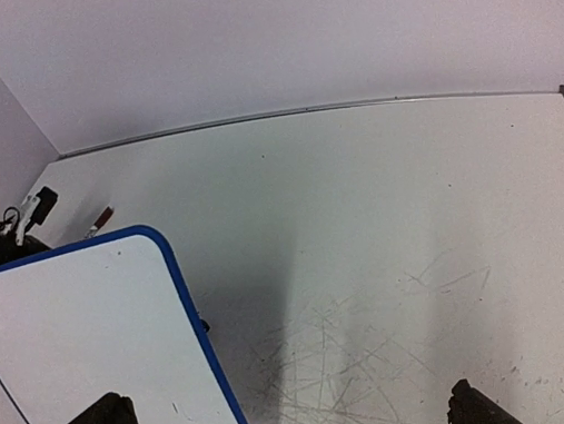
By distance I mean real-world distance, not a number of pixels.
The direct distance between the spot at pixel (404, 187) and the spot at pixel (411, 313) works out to 16.4cm.
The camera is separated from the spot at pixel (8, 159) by 76.0cm.
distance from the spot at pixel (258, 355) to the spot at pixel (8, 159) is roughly 79.9cm
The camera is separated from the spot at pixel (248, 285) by 42.4cm.
